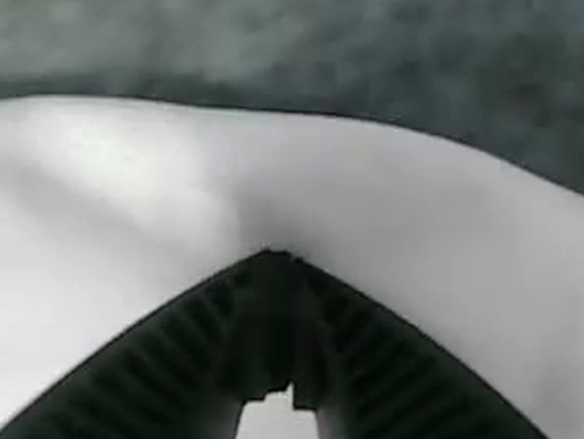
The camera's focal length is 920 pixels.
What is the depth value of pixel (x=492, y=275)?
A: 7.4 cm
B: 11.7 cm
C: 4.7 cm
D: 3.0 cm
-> B
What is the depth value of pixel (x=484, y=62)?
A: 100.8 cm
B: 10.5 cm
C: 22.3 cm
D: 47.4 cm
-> B
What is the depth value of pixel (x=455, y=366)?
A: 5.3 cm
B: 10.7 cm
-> B
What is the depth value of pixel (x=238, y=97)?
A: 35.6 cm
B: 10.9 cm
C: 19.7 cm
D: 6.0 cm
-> B
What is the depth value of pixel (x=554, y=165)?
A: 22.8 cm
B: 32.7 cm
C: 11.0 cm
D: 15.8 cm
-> C
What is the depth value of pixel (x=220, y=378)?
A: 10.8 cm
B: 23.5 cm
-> A
